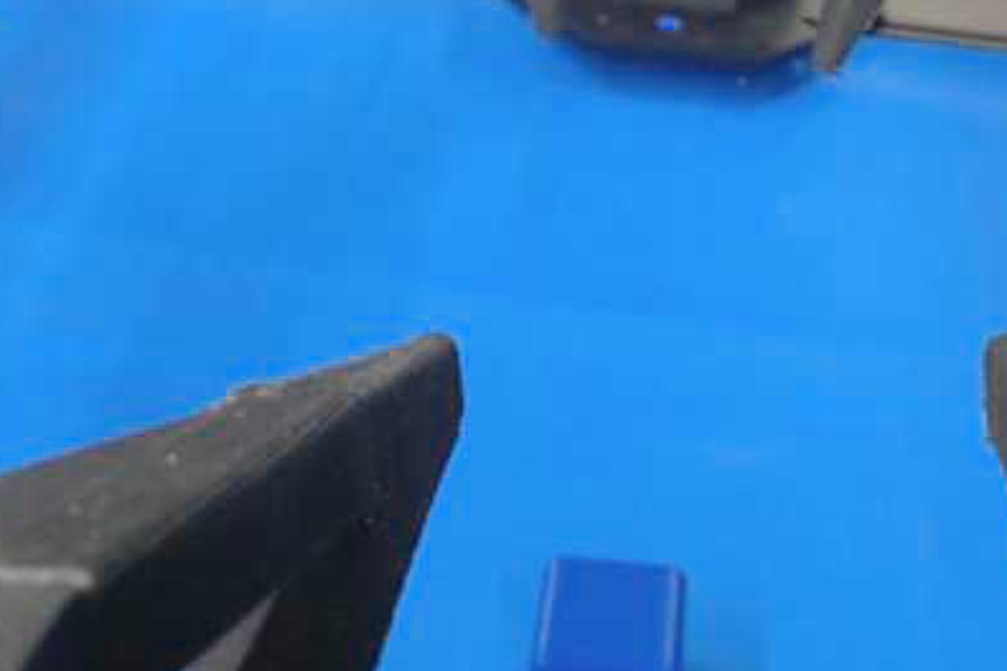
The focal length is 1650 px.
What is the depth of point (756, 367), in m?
0.601
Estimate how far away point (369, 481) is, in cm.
13.3
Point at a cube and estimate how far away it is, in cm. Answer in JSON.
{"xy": [609, 651], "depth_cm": 44.1}
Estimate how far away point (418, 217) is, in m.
0.640
